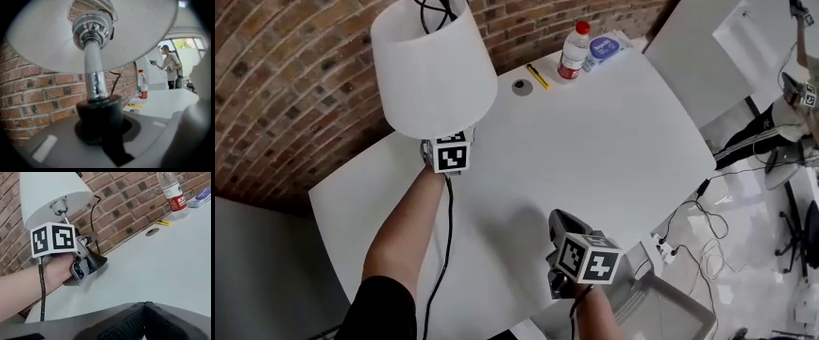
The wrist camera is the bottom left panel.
Range to point (95,262)?
[A] 17.9 centimeters
[B] 35.5 centimeters
[B]
does point (162,234) sit further than 10 centimeters away from the lens
[A] No
[B] Yes
[B]
Is the gap between the camera and point (108,183) smaller than 100 centimeters?
[A] Yes
[B] No
[A]
Which object lies further away from the lens, point (168,217) or point (197,294)?
[A] point (197,294)
[B] point (168,217)
[B]
Estimate depth: point (182,233).
[A] 27.0 centimeters
[B] 51.1 centimeters
[A]
What depth does the camera see point (200,266) at?
[A] 16.0 centimeters
[B] 10.8 centimeters
[A]
